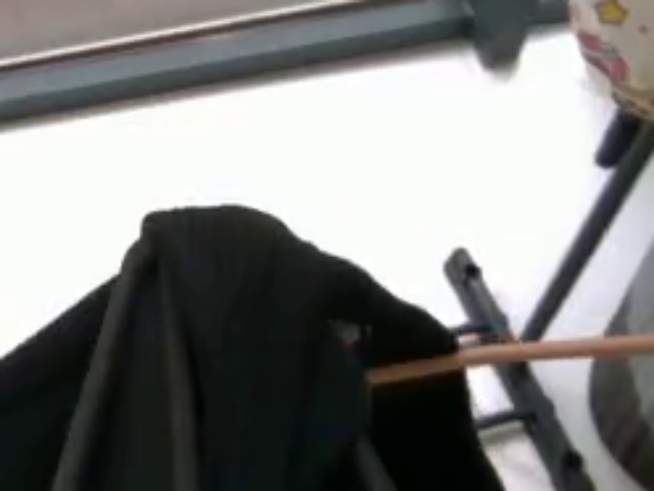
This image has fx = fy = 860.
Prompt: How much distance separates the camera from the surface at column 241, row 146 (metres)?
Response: Looks like 1.423 m.

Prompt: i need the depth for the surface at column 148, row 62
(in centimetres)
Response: I'd say 142.8 cm.

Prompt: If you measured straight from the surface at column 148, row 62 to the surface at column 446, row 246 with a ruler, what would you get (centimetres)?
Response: 56.8 cm or so.

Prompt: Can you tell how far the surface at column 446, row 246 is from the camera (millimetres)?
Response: The surface at column 446, row 246 sits about 1363 mm away.

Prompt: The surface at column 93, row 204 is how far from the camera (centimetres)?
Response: 132.0 cm.

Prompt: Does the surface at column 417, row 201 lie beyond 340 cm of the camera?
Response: Nope

